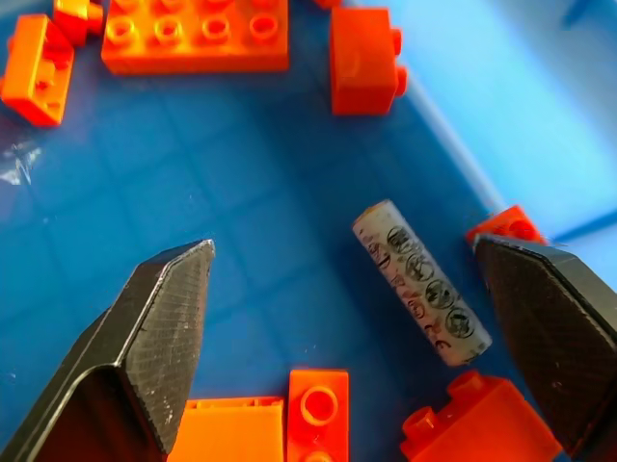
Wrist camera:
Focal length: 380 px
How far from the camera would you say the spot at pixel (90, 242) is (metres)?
0.119 metres
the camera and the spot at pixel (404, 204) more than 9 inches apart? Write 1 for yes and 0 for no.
0
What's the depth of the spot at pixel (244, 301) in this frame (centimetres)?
11.3 centimetres
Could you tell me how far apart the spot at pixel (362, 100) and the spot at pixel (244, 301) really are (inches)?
2.9 inches
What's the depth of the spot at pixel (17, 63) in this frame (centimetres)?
12.0 centimetres
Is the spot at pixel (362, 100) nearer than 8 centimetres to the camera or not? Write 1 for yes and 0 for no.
0
